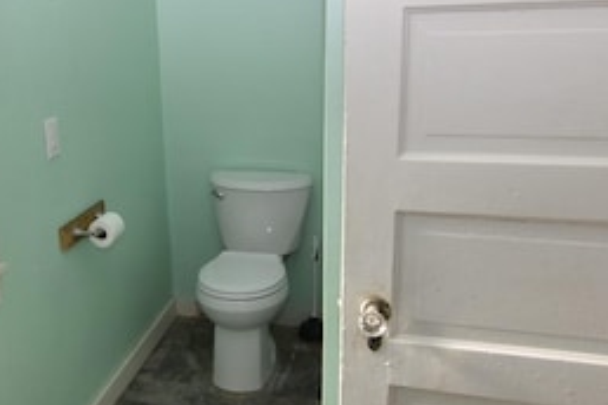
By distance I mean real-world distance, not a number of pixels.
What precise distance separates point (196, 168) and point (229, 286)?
0.68 m

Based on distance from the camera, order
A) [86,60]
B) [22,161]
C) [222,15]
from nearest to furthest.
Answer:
[22,161], [86,60], [222,15]

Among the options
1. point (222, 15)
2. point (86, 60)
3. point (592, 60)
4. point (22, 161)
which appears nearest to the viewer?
point (592, 60)

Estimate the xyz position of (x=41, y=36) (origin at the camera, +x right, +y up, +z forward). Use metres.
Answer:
(-0.75, 0.47, 1.90)

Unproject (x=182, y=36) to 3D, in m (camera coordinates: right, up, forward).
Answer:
(-0.51, 0.68, 2.82)

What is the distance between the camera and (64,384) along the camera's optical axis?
2.14m

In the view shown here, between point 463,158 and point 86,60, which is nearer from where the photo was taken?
point 463,158

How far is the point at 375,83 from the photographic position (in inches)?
47.2

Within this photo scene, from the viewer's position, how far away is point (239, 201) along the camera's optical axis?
2807 millimetres

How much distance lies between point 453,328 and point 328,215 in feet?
1.07

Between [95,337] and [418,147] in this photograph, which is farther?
[95,337]

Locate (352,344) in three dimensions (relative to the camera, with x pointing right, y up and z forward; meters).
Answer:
(0.08, -0.27, 1.36)

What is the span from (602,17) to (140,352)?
2.15 meters

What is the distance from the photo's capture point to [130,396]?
8.51 feet

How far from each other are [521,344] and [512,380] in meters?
0.07

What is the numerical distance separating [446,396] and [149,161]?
5.85ft

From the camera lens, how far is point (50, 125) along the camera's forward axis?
1.96 metres

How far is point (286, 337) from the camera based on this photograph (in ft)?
10.0

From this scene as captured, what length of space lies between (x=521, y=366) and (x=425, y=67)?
55 centimetres

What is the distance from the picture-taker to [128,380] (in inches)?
105

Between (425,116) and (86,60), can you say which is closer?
(425,116)

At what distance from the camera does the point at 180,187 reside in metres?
3.03

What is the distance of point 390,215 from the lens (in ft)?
4.15
